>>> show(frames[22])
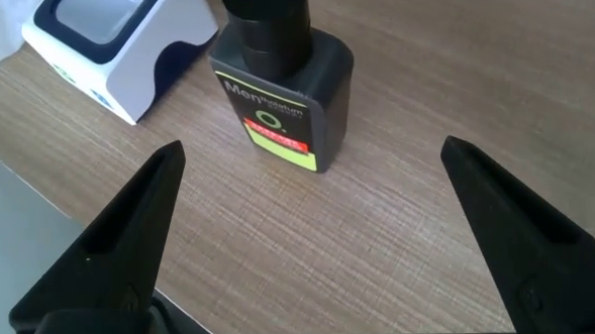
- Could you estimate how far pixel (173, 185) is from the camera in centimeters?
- I'd say 10.5 cm.
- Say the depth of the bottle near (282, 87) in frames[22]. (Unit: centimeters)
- I'd say 13.7 cm.
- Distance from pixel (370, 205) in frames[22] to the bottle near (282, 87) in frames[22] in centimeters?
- It's about 11.5 cm.
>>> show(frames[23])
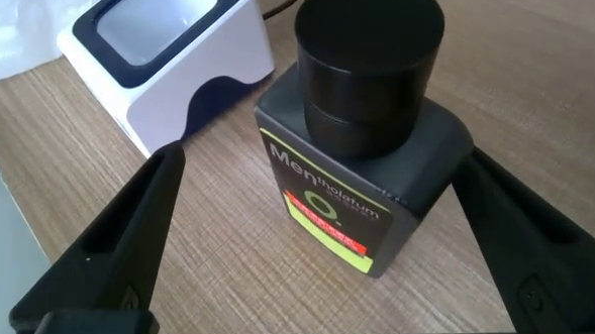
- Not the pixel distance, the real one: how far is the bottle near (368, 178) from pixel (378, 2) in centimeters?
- About 4.0 cm.
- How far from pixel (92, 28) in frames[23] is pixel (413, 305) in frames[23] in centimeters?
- My estimate is 23.9 cm.
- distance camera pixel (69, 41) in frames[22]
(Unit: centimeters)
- I'd say 21.7 cm.
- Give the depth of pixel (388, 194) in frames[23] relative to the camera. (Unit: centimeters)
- It's 8.3 cm away.
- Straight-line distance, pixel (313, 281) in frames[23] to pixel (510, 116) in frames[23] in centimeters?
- roughly 15.5 cm
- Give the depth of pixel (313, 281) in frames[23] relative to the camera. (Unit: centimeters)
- Its depth is about 17.1 cm.
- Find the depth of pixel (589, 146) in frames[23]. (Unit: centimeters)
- Looks like 19.2 cm.
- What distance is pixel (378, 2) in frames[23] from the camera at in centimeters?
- Roughly 6.8 cm from the viewpoint.
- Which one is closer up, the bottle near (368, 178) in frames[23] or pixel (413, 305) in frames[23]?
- The bottle near (368, 178) in frames[23] is the nearer one.
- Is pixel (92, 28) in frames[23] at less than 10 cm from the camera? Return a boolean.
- False
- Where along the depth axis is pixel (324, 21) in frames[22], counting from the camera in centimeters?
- The depth is 27.3 cm.
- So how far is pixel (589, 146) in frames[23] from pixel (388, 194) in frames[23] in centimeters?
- I'd say 18.0 cm.
